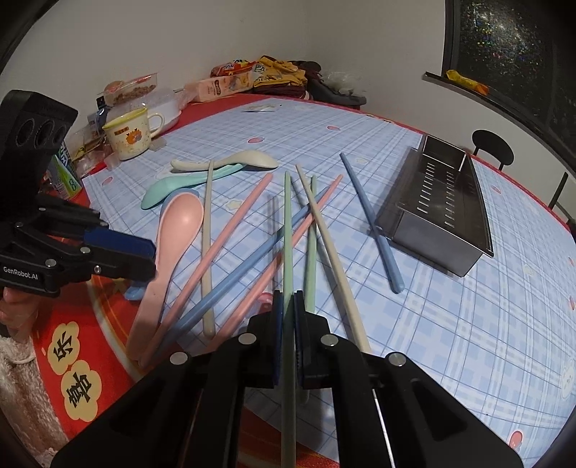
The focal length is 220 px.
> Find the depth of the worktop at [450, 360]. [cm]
10.6
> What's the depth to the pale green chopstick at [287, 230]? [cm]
16.5
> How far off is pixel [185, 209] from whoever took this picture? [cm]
18.2
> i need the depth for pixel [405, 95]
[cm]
89.7
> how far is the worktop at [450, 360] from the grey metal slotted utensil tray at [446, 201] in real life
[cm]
20.7
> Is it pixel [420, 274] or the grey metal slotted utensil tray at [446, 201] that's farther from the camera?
grey metal slotted utensil tray at [446, 201]
